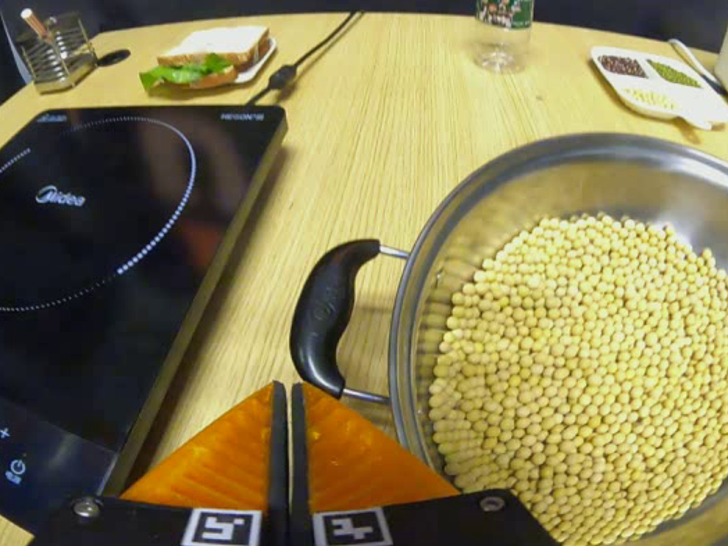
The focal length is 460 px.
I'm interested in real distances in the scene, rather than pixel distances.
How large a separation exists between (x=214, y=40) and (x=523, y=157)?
35.1 cm

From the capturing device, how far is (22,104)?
15.06 inches

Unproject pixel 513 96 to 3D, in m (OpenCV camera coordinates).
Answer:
(0.150, -0.181, 0.378)

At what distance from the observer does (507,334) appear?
0.212 meters

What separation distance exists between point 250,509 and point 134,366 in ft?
0.354

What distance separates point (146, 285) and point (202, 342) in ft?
0.171

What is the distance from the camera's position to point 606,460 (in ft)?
0.560

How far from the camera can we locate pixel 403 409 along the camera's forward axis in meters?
0.152

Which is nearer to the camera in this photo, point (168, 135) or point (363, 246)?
point (363, 246)

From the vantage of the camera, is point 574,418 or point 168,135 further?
point 168,135

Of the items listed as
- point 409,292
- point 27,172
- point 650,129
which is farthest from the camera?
point 650,129

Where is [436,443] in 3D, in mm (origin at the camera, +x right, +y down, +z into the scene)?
(35, 86, 183)

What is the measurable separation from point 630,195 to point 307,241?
20.2 cm

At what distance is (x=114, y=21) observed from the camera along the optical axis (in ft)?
1.970

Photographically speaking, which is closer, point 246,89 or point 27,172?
point 27,172

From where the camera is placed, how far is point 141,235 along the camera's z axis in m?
0.205

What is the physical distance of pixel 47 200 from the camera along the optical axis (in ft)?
0.711

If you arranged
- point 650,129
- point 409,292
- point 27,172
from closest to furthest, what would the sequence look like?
1. point 409,292
2. point 27,172
3. point 650,129

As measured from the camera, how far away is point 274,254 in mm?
261

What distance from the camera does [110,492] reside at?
13.4 centimetres

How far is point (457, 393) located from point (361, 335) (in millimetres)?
63

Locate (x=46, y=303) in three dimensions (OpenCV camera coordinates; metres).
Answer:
(-0.150, 0.024, 0.175)

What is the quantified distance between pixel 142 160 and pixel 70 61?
31.9 cm
